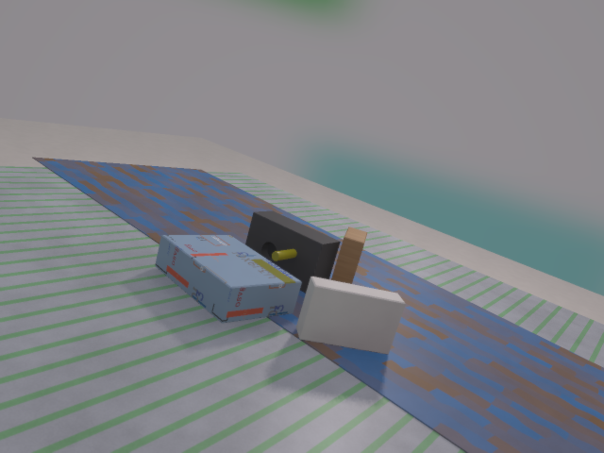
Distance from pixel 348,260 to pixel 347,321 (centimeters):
9.4
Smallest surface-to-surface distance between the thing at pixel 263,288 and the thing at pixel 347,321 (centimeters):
1.9
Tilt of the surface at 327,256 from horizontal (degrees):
90
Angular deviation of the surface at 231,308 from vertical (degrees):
0
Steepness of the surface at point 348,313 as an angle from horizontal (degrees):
90
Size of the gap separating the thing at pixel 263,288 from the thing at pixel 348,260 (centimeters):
6.1
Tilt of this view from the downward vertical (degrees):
76
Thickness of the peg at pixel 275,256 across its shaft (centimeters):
0.8
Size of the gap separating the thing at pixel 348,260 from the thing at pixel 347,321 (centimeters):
7.0
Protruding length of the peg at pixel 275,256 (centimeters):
2.5
